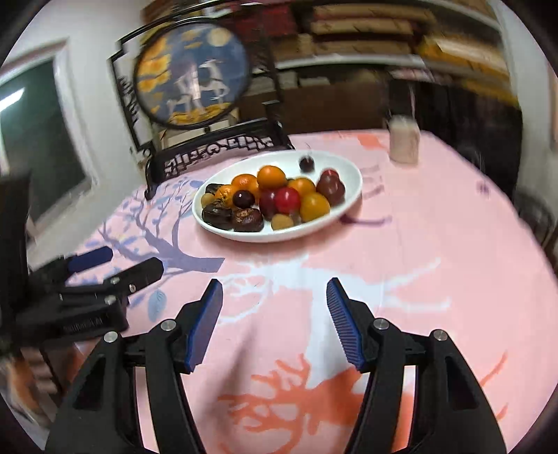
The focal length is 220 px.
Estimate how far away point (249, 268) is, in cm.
23.0
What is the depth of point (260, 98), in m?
1.073
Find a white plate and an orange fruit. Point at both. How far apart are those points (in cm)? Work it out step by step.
White plate: at (285, 160), depth ~ 40.2 cm
Orange fruit: at (272, 177), depth ~ 27.3 cm
Gap across the image ~ 7.0 cm
Depth gap = 40.2 - 27.3 = 12.9 cm
Straight-line distance = sqrt(gap across the image**2 + depth gap**2) = sqrt(7.0**2 + 12.9**2) = 14.7 cm
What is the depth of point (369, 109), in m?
0.926
